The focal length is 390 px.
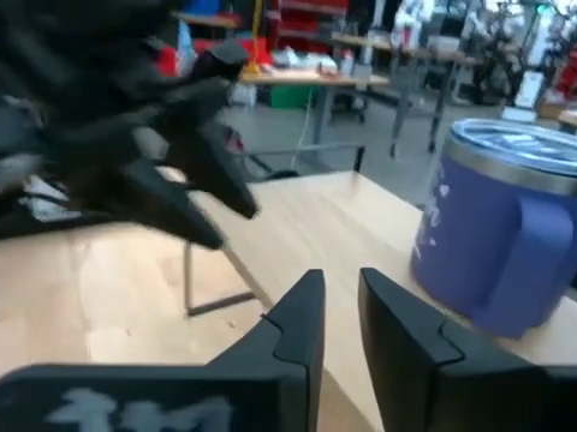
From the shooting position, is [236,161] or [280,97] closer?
[236,161]

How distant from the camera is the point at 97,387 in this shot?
1.38 inches

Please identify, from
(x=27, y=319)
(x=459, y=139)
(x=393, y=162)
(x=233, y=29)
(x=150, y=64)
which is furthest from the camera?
(x=233, y=29)

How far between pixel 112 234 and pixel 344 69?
2582 millimetres

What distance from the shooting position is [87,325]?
1.292 feet

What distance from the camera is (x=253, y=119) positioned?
12.865ft

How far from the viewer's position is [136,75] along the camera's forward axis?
0.201 metres

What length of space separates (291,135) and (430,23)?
4.965ft

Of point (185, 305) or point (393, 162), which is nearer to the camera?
point (185, 305)

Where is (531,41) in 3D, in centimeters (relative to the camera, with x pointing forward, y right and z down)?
(409.6, 264.5, -190.1)

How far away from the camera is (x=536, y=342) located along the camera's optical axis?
0.224m

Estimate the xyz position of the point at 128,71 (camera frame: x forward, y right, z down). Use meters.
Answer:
(0.198, -0.081, -0.073)

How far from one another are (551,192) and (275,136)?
3.412 meters

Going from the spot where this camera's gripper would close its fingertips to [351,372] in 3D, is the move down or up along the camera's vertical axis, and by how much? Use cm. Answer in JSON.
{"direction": "down", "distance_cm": 6.0}

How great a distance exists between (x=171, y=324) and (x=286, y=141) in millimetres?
3109

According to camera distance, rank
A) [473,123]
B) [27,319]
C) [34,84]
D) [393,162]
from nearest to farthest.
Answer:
[34,84], [473,123], [27,319], [393,162]

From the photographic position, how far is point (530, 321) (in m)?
0.219

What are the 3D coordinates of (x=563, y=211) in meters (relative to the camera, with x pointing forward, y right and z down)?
(0.196, 0.143, -0.002)

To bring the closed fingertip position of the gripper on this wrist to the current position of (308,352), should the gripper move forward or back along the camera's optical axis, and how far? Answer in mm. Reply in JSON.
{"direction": "back", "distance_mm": 47}

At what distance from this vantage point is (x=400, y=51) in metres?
3.291

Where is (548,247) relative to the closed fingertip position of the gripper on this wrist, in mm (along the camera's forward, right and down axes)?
(81, 117, -3)

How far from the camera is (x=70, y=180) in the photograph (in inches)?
7.12

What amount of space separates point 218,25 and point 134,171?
158.03 inches

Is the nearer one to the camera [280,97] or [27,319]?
[27,319]

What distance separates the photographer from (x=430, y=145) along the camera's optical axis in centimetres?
388.6

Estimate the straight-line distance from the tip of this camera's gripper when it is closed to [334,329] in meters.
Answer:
0.122

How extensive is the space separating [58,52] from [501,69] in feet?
17.004
